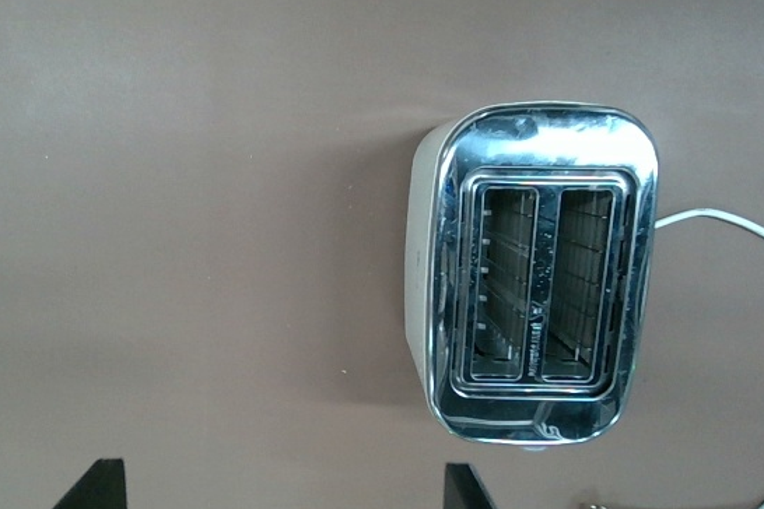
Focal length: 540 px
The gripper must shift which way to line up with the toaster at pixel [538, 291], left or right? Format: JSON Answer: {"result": "right"}
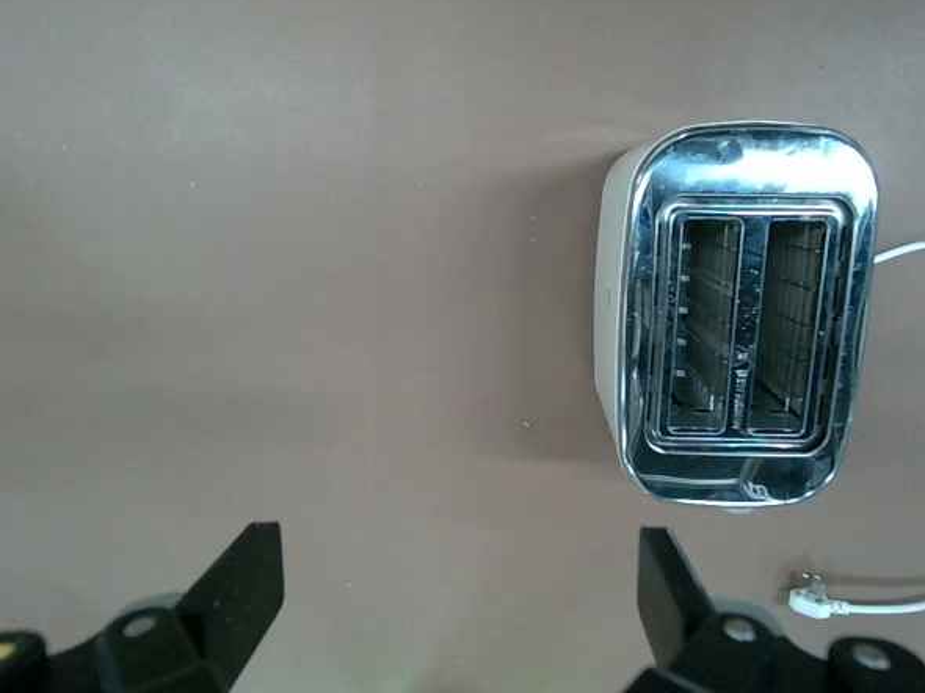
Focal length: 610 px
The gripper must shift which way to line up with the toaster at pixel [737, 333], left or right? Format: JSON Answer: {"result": "right"}
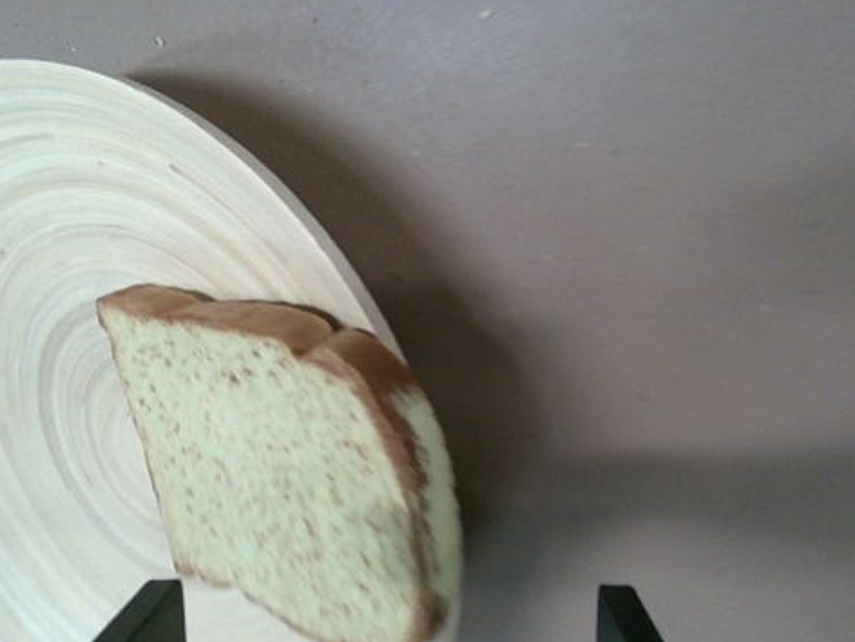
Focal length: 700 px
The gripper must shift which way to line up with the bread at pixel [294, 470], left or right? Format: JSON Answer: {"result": "left"}
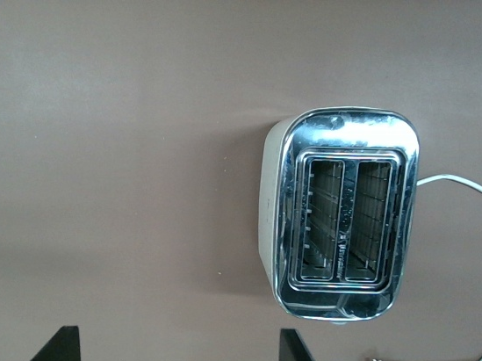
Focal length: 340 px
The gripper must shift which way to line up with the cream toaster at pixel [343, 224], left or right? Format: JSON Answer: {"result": "right"}
